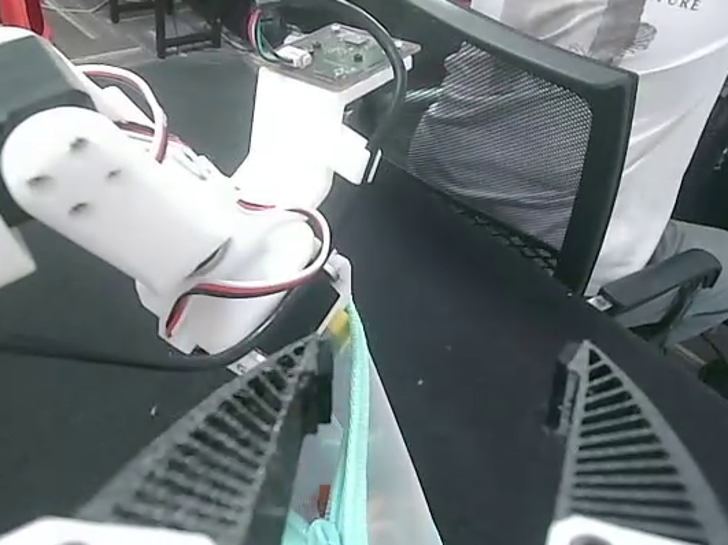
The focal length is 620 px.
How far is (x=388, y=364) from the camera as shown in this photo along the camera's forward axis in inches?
17.76

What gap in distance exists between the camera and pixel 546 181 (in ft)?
1.912

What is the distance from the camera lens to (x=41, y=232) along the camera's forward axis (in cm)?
49.0

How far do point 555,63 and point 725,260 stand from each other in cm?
50.7

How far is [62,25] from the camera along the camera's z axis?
6.897ft

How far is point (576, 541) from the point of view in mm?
76

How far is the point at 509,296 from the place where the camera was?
1.706 ft

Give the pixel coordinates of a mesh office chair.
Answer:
[523, 145]

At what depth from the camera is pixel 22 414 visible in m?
0.382

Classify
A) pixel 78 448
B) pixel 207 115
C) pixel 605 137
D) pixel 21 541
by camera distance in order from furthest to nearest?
pixel 207 115
pixel 605 137
pixel 78 448
pixel 21 541

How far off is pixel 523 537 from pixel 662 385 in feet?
0.592

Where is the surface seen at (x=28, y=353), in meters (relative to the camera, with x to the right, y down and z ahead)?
(-0.216, 0.052, 0.411)

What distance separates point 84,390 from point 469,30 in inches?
15.40

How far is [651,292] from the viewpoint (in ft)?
2.212

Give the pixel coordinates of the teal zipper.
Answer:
(320, 544)

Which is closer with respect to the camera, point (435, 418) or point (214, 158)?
point (435, 418)

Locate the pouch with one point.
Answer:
(365, 474)

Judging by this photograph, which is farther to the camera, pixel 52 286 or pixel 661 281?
pixel 661 281

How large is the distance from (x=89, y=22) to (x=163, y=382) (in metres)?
2.127

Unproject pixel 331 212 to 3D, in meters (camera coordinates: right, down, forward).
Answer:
(-0.030, -0.054, 0.558)
